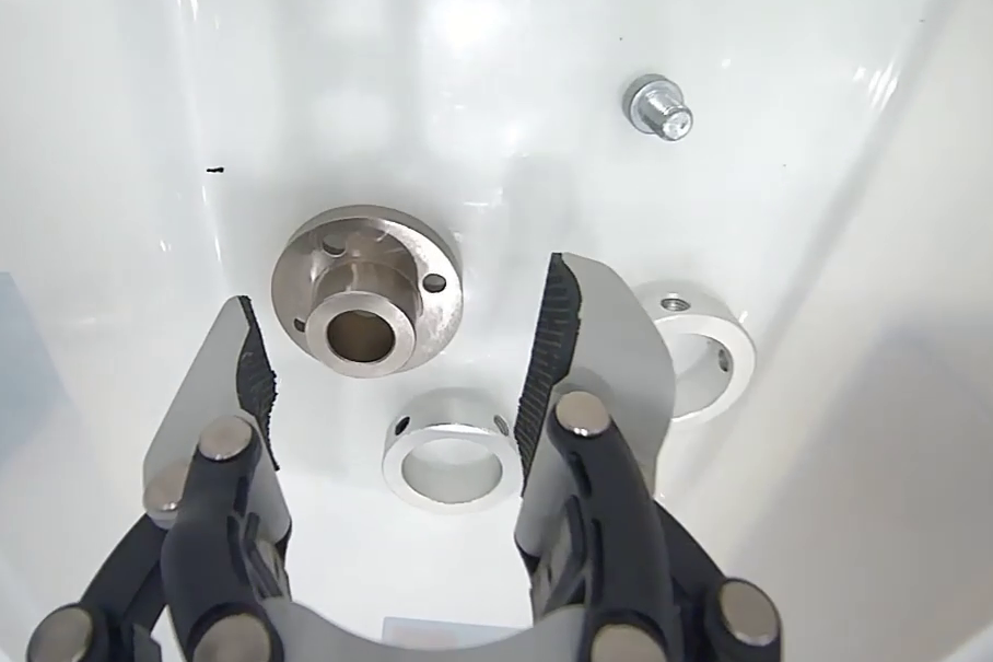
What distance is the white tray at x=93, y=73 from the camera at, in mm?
I'd estimate 128 mm.
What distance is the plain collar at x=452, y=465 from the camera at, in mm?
I'd estimate 211 mm.
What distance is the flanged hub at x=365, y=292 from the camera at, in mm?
I'd estimate 136 mm.
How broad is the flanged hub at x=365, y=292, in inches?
Around 2.1 in across.
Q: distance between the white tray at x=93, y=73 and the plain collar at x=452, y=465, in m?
Approximately 0.173 m.
